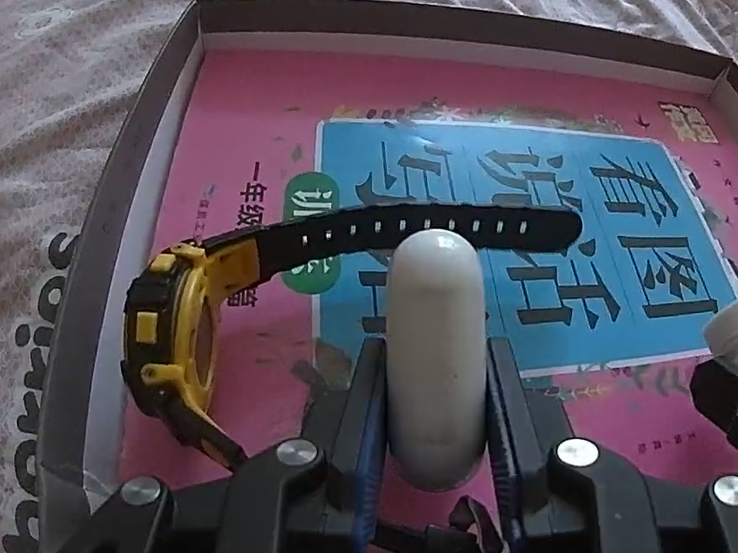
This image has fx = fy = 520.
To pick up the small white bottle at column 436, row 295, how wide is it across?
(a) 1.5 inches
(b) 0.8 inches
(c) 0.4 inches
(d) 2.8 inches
b
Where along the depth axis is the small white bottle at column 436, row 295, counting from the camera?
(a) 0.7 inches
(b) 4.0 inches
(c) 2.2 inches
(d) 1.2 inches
b
